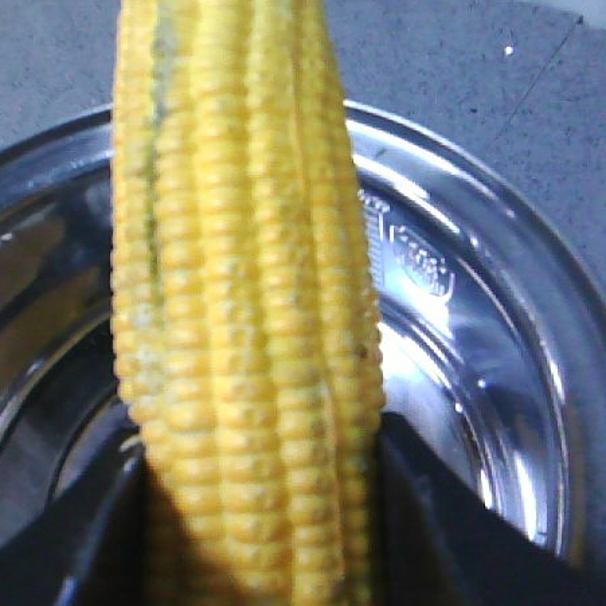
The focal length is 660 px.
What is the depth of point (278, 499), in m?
0.087
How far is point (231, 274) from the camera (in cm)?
9.2
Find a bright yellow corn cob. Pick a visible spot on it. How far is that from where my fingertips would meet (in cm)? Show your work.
Where the fingertips would meet: at (257, 461), depth: about 11.7 cm
Bright yellow corn cob: at (243, 324), depth: about 9.1 cm
Forward = object depth - fingertip depth = 9.1 - 11.7 = -2.6 cm
Right of the fingertips: about -0.2 cm
Down from the fingertips: about -2.6 cm
Total distance = sqrt(forward^2 + right^2 + down^2) = sqrt((-2.6)^2 + (-0.2)^2 + (-2.6)^2) = 3.7 cm
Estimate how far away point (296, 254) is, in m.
0.094
